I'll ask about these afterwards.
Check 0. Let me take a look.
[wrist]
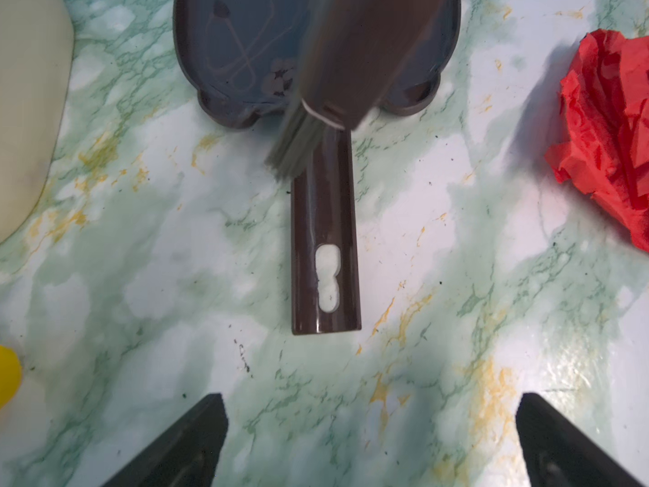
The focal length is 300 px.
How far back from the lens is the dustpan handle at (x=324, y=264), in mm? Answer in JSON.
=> {"estimate_mm": 151}
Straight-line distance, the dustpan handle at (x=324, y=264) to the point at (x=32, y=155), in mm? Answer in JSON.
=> {"estimate_mm": 160}
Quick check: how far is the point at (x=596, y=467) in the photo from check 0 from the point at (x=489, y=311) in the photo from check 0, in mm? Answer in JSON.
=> {"estimate_mm": 78}
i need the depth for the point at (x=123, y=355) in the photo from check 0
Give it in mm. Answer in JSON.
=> {"estimate_mm": 157}
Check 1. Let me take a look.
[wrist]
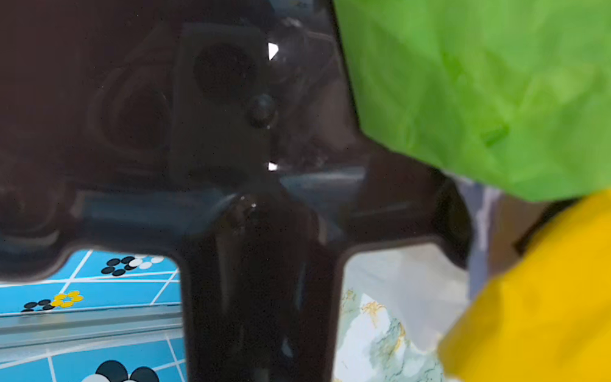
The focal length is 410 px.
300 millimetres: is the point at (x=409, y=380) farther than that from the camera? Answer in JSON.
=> {"estimate": true}
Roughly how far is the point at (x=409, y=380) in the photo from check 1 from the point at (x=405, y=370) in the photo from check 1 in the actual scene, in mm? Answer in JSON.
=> {"estimate_mm": 8}
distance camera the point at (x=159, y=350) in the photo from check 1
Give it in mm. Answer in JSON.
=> {"estimate_mm": 603}
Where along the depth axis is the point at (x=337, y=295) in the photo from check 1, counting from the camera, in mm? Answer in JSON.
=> {"estimate_mm": 76}
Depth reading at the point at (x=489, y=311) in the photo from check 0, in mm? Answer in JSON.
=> {"estimate_mm": 132}
